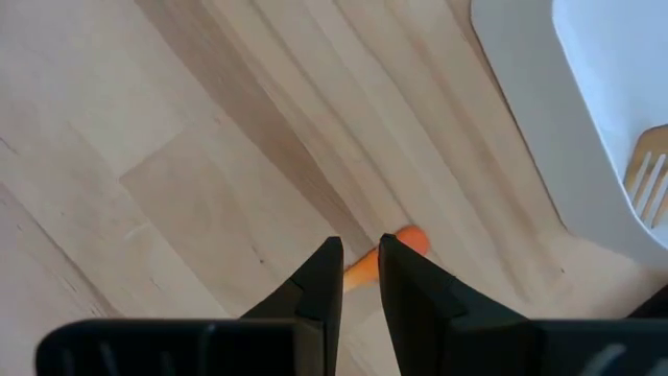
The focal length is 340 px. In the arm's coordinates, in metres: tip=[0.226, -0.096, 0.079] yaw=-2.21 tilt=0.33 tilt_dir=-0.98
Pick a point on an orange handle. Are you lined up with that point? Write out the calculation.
Orange handle: pixel (360, 275)
Going straight down, the gripper lands at: (332, 212)
Offset right in the image: about 0.017 m
Offset up in the image: about -0.038 m
Image right, in the arm's axes = (cos(yaw), sin(yaw)) = (cos(-2.21), sin(-2.21)) = (-0.597, -0.803)
Image up, in the arm's axes = (-sin(yaw), cos(yaw)) = (0.803, -0.597)
Move = offset right * image right + offset up * image up = 0.017 * (-0.597, -0.803) + (-0.038) * (0.803, -0.597) = (-0.041, 0.009) m
Target = tip + move = (0.226, -0.096) + (-0.041, 0.009) = (0.185, -0.087) m
Length of the move = sqrt((-0.041)^2 + 0.009^2) = 0.042 m
Lined up (within 0.02 m)? 0.042 >= 0.02, so no
